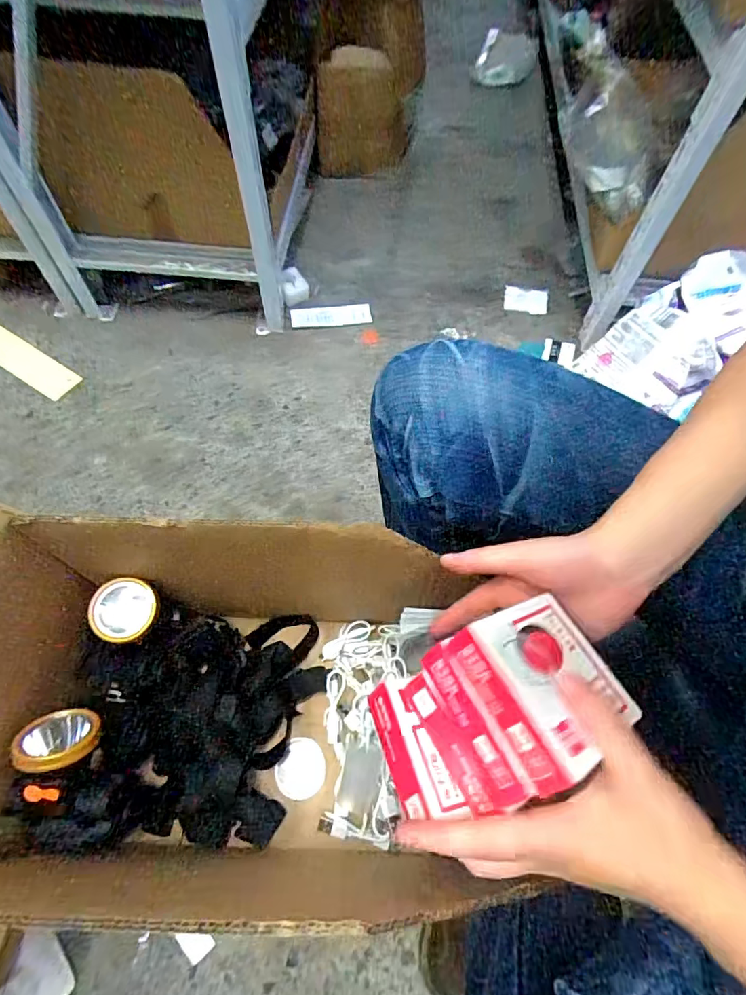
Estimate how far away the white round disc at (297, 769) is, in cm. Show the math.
Edges: (300, 737), (300, 802)
Physical span ~ 5.9 cm
Apparent span = 802 - 737 = 65 px
Focal length ~ 490 px
Distance = focal length * physical span / apparent span = 490 * 5.9 / 65 = 44.5 cm
